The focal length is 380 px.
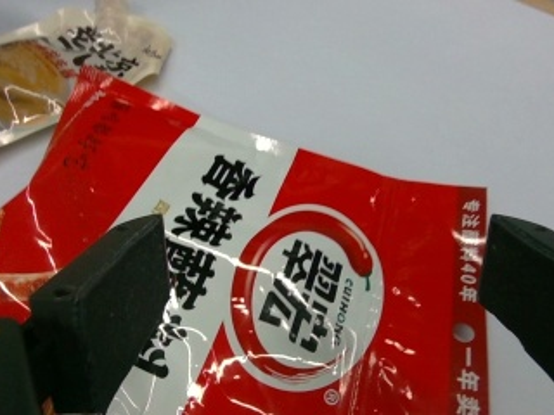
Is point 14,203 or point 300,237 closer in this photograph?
point 14,203

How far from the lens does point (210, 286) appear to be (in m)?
0.156

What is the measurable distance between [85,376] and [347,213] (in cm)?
14.2

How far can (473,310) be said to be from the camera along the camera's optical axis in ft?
0.505

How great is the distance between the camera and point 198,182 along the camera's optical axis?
0.184 metres

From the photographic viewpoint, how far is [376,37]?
28.8 centimetres

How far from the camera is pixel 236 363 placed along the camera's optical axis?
0.460ft

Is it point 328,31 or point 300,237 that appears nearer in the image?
point 300,237

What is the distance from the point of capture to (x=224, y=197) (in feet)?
0.603

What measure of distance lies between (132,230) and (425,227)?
0.142 meters

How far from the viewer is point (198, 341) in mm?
144

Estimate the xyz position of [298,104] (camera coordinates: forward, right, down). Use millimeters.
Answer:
(235, 14, -64)

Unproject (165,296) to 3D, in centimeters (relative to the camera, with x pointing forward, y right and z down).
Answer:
(9.4, -2.8, 2.2)

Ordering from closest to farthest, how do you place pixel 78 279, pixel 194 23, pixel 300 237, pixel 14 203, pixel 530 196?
pixel 78 279 < pixel 14 203 < pixel 300 237 < pixel 530 196 < pixel 194 23

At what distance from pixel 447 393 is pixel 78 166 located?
0.562ft

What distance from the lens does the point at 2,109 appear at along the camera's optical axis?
0.640 feet

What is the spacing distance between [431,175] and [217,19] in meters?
0.199

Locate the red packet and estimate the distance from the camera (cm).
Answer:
(289,286), 15.8 cm
